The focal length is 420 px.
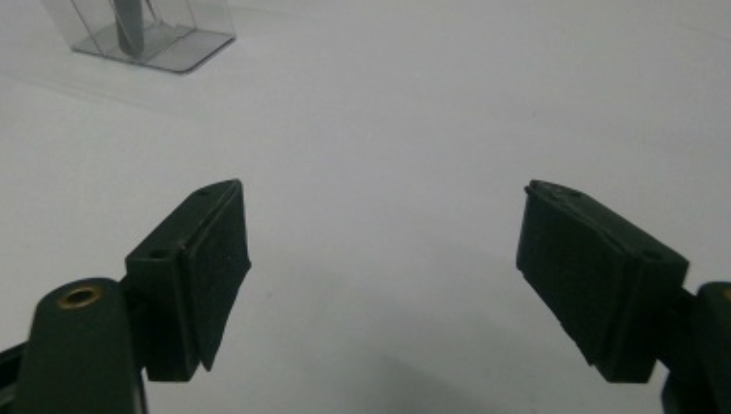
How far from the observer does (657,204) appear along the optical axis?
171 mm

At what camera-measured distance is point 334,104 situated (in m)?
0.24

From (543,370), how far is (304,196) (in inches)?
4.52

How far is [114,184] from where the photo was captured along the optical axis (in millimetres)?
202

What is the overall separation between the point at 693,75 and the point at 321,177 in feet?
0.69

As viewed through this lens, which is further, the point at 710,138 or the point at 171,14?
the point at 171,14

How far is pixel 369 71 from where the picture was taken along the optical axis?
0.26 meters

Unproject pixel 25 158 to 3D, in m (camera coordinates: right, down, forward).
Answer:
(-0.187, -0.027, 0.220)

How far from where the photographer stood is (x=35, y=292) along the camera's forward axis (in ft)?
0.53

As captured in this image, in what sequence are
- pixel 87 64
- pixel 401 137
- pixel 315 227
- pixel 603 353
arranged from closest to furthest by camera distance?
pixel 603 353
pixel 315 227
pixel 401 137
pixel 87 64

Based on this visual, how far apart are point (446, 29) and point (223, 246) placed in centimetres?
25.7

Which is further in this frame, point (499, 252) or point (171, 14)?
point (171, 14)

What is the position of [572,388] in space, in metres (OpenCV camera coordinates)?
(0.061, 0.054, 0.127)

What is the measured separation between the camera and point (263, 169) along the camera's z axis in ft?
0.66

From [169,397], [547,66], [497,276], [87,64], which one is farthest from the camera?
[87,64]

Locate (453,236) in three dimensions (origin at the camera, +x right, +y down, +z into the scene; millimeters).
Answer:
(35, 12, 168)

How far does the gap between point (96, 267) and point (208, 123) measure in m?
0.10

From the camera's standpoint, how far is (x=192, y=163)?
20.8 centimetres

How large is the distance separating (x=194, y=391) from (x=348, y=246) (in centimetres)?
7.4

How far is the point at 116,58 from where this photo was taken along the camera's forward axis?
0.953 ft

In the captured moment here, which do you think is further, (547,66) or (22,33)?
(22,33)

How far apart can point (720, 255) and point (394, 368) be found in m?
0.12

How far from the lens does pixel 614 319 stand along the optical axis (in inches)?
2.92
